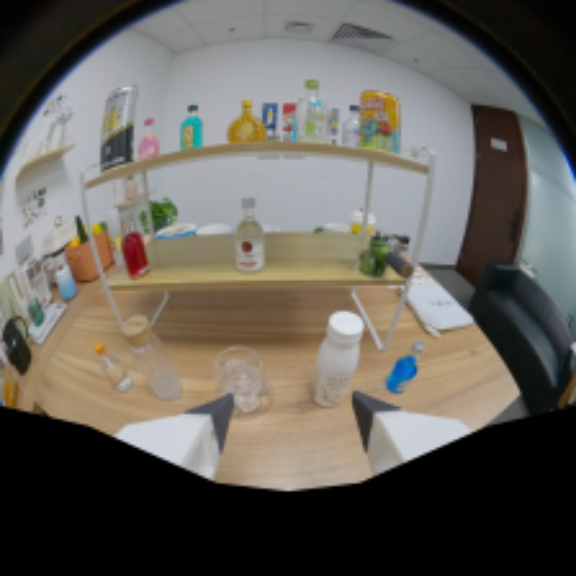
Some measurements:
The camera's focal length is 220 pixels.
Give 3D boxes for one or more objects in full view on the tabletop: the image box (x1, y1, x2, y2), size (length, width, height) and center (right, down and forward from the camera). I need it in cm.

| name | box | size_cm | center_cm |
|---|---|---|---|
| white plastic bottle | [311, 311, 365, 406] | [4.7, 3.4, 15.4] | [5.7, 10.5, 26.6] |
| white plastic bottle | [123, 316, 183, 401] | [4.5, 3.0, 14.4] | [-17.8, 10.9, 25.6] |
| small blue bottle | [386, 342, 424, 393] | [3.9, 2.2, 10.0] | [17.7, 12.6, 29.0] |
| clear drinking glass | [213, 347, 267, 414] | [7.0, 6.4, 7.2] | [-6.4, 13.5, 28.9] |

